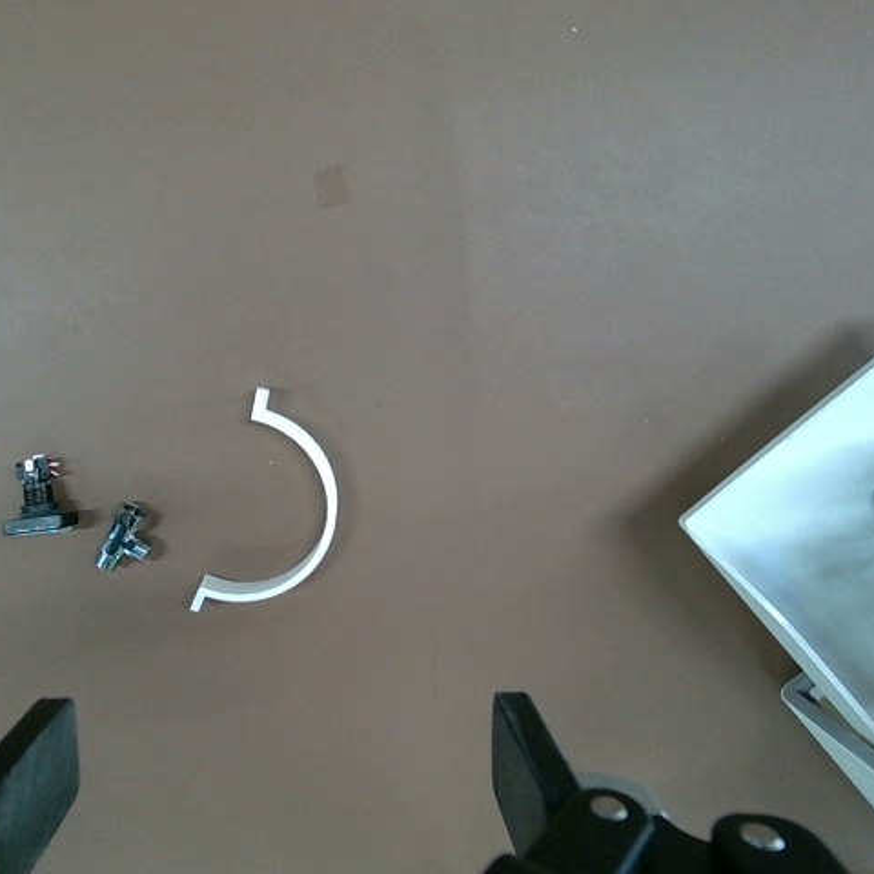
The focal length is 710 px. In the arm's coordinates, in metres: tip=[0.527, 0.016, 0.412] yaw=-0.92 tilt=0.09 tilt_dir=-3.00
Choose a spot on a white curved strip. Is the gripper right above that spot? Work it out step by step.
White curved strip: at (224, 590)
Spot straight below the gripper: (342, 436)
Offset right in the image ≈ -0.101 m
Offset up in the image ≈ -0.129 m
Image right, in the arm's axes = (cos(yaw), sin(yaw)) = (cos(-0.92), sin(-0.92)) = (0.606, -0.796)
Image up, in the arm's axes = (-sin(yaw), cos(yaw)) = (0.796, 0.606)
Move = offset right * image right + offset up * image up = -0.101 * (0.606, -0.796) + (-0.129) * (0.796, 0.606) = (-0.164, 0.002) m
Goal = tip + move = (0.527, 0.016) + (-0.164, 0.002) = (0.363, 0.018) m
Distance to move = sqrt((-0.164)^2 + 0.002^2) = 0.164 m
Lined up (within 0.02 m)? 0.164 >= 0.02, so no
